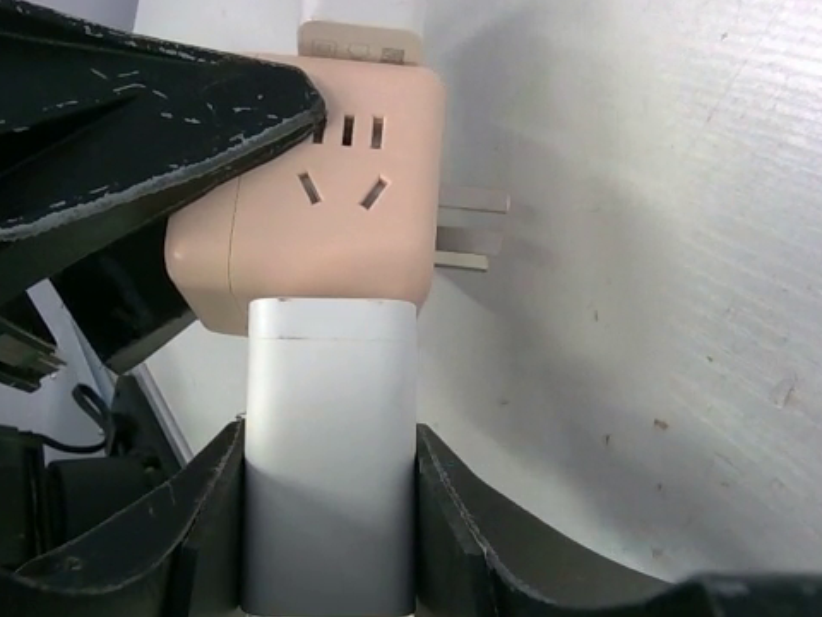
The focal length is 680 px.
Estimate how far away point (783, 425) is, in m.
0.143
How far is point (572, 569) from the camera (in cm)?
7.2
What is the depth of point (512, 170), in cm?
20.4
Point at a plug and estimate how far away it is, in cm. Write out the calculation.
Pixel: (333, 220)
Edges: (214, 191), (438, 207)
Apparent size = √((438 - 214)² + (207 - 191)²) = 225 px
Physical size ≈ 4.7 cm
Distance = focal length × physical size / apparent size = 680 × 4.7 / 225 = 14.2 cm
